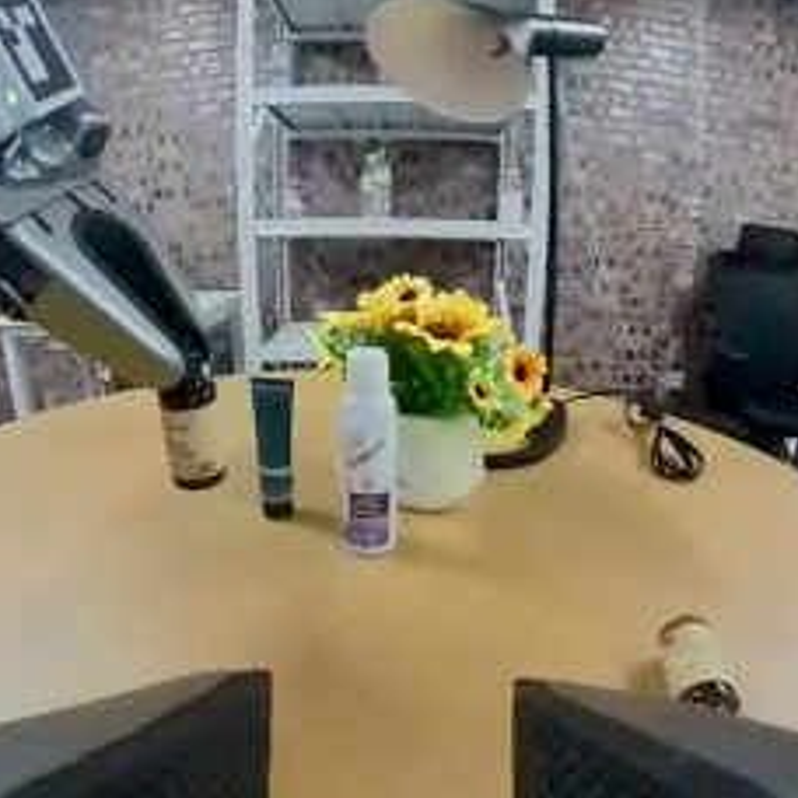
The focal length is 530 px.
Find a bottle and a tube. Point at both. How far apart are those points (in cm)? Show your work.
Bottle: pixel (369, 414), depth ≈ 33.0 cm
Tube: pixel (267, 390), depth ≈ 38.1 cm
Gap across the image ≈ 8.0 cm
Depth gap = 38.1 - 33.0 = 5.1 cm
Total distance = √(gap across the image² + depth gap²) = √(8.0² + 5.1²) = 9.5 cm
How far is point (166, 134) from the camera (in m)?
2.15
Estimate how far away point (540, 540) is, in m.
0.38
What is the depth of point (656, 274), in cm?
228.4
